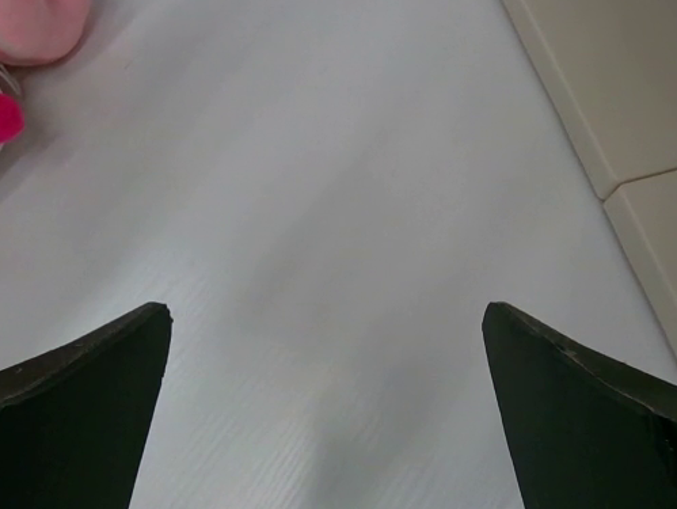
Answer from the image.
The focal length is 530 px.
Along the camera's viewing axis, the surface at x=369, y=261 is 31 cm out.
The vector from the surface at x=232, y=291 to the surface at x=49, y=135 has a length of 19 cm.
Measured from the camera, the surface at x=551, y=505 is 11 cm away.
